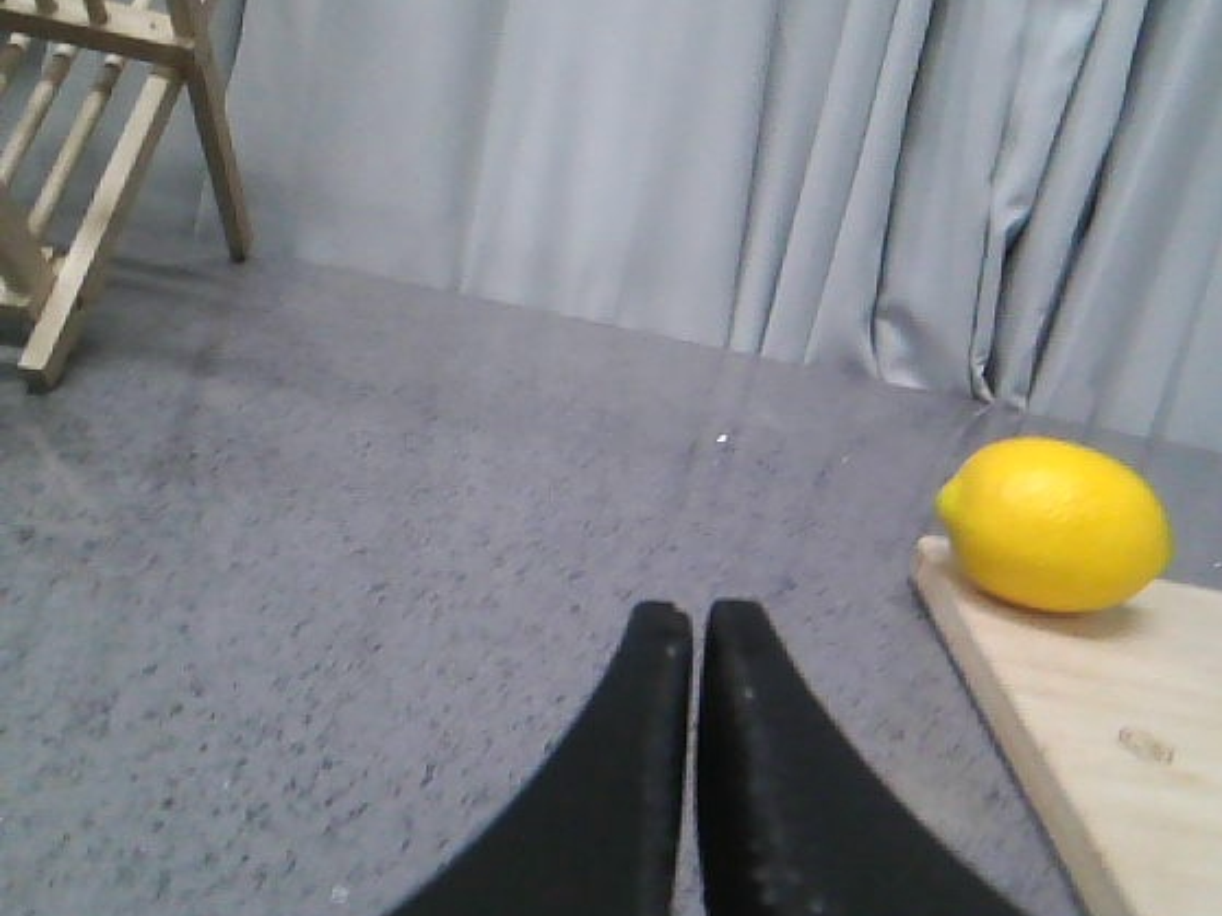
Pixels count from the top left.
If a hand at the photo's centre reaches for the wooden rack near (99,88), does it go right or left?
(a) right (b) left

(b)

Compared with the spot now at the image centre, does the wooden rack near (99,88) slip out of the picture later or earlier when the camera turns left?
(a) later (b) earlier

(a)

